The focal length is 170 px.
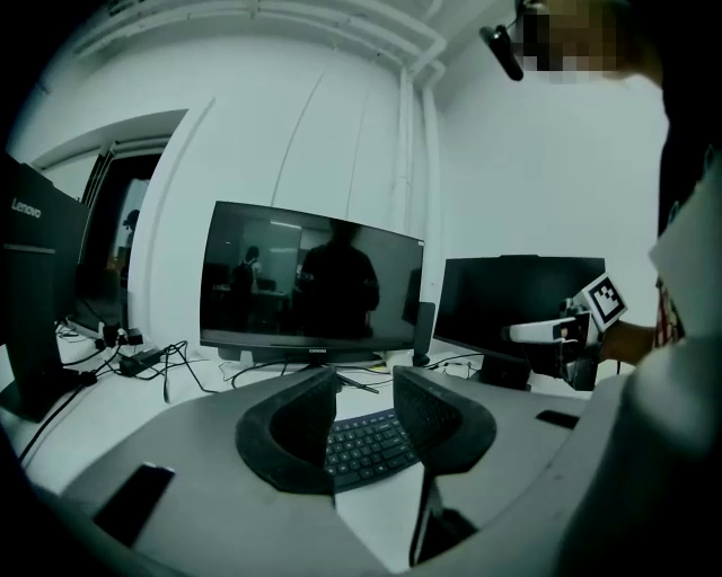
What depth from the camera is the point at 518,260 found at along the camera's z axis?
0.426 meters

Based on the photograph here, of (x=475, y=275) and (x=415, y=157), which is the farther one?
(x=415, y=157)

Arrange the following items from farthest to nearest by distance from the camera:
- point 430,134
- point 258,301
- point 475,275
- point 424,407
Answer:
1. point 430,134
2. point 475,275
3. point 258,301
4. point 424,407

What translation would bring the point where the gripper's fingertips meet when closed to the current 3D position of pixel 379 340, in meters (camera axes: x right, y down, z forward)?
(0.038, 0.108, 0.379)

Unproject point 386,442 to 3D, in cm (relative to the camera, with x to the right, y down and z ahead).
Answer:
(4.0, 27.9, 24.0)

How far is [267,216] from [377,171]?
0.614 meters

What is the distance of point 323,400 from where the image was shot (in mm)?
78

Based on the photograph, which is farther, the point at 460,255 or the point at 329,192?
the point at 460,255

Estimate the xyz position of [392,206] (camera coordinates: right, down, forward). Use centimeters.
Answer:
(13.0, -37.6, 74.9)

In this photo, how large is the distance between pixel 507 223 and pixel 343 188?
0.795 meters

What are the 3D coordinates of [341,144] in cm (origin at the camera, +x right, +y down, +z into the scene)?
(-10.8, -66.8, 65.8)

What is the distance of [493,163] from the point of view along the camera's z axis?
0.694 metres

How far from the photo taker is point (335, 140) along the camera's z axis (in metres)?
0.646

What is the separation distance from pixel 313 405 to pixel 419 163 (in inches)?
44.24

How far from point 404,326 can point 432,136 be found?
1.114 m

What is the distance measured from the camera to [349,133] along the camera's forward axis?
2.195 ft

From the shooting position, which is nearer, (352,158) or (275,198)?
(275,198)

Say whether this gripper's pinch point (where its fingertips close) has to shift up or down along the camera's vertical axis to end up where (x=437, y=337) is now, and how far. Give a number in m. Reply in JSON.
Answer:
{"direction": "down", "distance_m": 0.143}

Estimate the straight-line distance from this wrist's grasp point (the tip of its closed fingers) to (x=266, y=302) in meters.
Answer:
0.361

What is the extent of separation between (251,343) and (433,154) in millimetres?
1198

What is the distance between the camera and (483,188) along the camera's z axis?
75.8 centimetres

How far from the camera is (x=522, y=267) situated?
414mm

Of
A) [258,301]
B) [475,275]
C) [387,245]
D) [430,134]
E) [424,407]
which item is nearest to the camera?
[424,407]

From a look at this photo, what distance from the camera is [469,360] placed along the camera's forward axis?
676 millimetres

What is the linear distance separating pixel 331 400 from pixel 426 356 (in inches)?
26.51

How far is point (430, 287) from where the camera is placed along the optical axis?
780 mm

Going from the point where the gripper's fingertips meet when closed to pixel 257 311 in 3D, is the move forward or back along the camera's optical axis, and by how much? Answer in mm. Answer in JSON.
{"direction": "forward", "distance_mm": 259}
